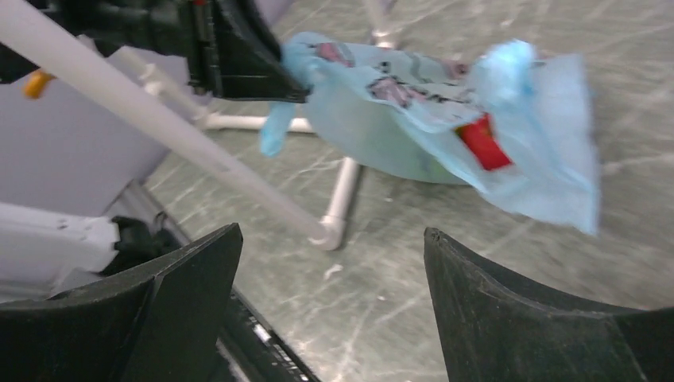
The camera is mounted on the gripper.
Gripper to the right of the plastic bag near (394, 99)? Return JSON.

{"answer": false}

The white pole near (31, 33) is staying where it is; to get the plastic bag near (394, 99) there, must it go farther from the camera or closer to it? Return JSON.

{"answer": "closer"}

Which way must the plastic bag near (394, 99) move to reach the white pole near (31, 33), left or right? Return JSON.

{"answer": "left"}

